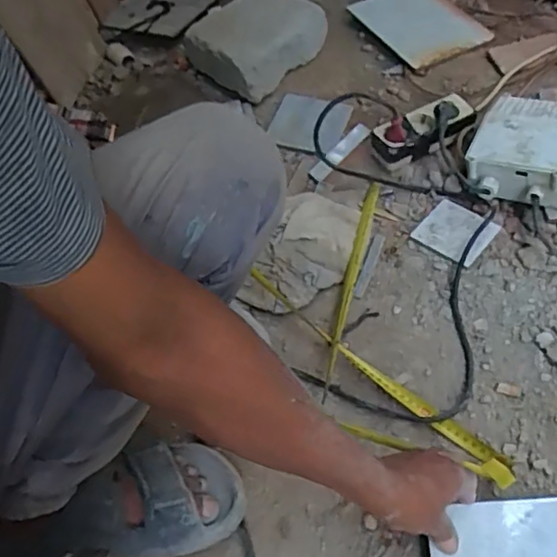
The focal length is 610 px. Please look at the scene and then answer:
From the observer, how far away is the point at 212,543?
0.598 meters

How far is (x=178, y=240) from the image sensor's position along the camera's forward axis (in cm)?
42.5

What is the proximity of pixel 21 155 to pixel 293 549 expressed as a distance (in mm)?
471

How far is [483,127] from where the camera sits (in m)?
0.811

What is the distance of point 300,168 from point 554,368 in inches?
17.81

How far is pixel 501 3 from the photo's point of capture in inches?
43.24

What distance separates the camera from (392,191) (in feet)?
2.799

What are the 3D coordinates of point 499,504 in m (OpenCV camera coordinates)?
(0.209, 0.213, 0.563)

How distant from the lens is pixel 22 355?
0.423 m

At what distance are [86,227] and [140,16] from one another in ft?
3.330

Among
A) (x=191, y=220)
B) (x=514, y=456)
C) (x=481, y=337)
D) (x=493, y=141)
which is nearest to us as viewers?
(x=191, y=220)

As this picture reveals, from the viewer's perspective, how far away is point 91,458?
519 millimetres

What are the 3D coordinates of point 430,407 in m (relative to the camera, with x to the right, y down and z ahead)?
(0.165, 0.139, 0.648)

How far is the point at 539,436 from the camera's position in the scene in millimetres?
625

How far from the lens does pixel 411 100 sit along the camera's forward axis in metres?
0.964

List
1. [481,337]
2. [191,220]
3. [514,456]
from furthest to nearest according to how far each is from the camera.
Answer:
[481,337] → [514,456] → [191,220]

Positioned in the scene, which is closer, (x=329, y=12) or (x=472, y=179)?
(x=472, y=179)

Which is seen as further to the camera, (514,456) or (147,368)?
(514,456)

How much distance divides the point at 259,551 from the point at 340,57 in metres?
0.791

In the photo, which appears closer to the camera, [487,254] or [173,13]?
[487,254]

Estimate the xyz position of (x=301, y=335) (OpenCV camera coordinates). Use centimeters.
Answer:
(2.8, 6.8, 72.9)

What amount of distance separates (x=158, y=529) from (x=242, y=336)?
27.8cm

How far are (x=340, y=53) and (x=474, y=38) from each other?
246 mm
